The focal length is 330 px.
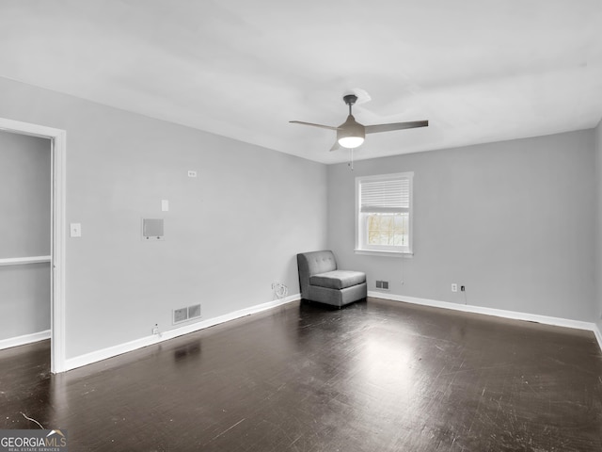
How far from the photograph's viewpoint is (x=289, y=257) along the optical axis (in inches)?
220

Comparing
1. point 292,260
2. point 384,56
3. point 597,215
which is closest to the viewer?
point 384,56

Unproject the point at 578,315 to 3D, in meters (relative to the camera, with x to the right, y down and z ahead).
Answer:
(3.50, 1.13, 4.20)

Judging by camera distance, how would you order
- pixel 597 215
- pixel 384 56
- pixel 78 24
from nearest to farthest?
pixel 78 24, pixel 384 56, pixel 597 215

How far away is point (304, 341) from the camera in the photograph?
12.4ft

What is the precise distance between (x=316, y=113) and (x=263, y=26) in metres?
1.54

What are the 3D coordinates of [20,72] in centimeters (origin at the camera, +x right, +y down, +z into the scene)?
(-220, -120, 262)

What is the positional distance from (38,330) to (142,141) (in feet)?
8.15

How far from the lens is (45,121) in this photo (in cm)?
293

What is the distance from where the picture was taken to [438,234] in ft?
17.2

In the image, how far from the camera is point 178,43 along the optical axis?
2.17m

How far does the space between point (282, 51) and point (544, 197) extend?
4055 mm

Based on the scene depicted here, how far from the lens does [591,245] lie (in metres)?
4.11

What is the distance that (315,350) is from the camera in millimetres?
3492

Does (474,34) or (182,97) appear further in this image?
(182,97)

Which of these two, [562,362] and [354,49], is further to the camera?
[562,362]

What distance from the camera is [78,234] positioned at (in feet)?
10.3

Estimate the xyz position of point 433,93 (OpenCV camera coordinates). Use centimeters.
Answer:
(119, -119, 300)

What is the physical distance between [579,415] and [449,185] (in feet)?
11.3

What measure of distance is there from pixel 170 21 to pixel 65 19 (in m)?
0.60

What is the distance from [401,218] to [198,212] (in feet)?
10.9

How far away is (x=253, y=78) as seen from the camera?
2.70m
